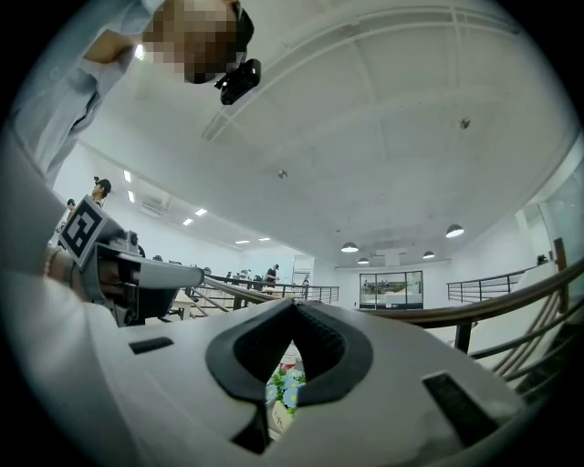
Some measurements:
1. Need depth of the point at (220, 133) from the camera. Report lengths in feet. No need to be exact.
7 feet
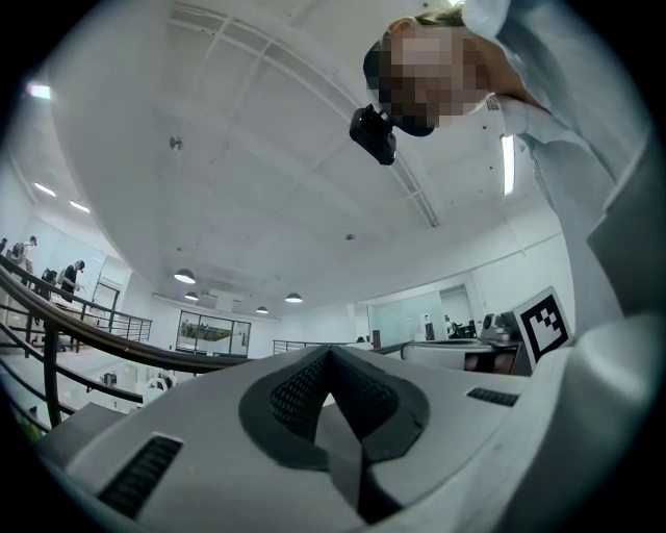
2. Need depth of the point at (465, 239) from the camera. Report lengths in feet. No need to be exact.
9 feet
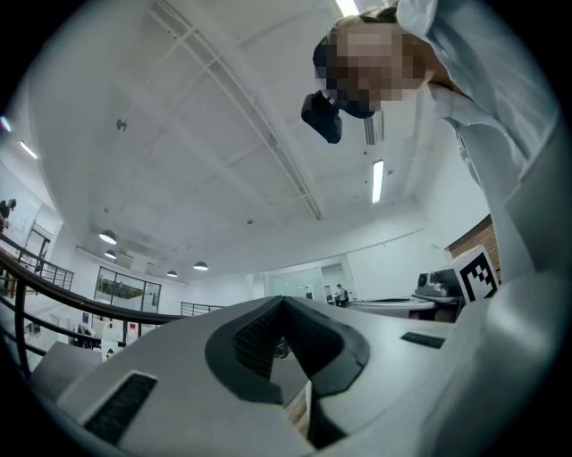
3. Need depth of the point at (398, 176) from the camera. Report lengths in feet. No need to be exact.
9 feet
